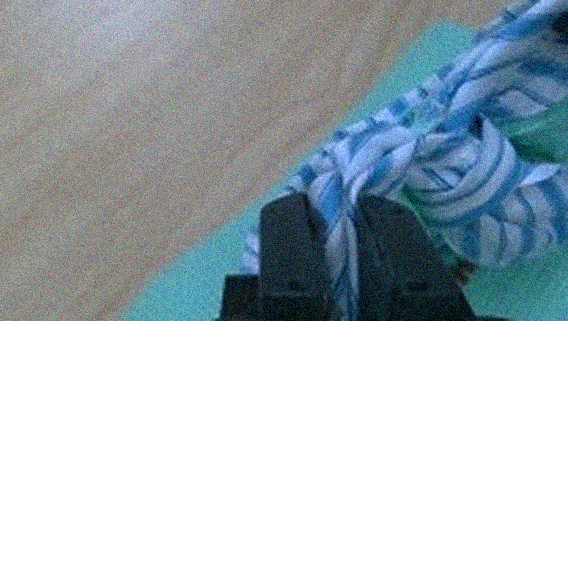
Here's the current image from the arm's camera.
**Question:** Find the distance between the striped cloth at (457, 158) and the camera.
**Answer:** I'd estimate 10.7 centimeters.

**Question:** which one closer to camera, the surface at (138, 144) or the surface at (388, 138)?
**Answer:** Should be the surface at (388, 138).

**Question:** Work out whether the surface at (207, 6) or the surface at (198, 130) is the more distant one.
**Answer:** The surface at (207, 6).

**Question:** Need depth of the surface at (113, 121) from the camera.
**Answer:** Somewhere near 23.4 centimeters.

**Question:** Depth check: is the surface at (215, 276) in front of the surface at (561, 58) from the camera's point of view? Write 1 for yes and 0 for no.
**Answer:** 0

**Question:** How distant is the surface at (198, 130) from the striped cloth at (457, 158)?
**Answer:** Close to 13.8 centimeters.

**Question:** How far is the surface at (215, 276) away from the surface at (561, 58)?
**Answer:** About 11.4 centimeters apart.

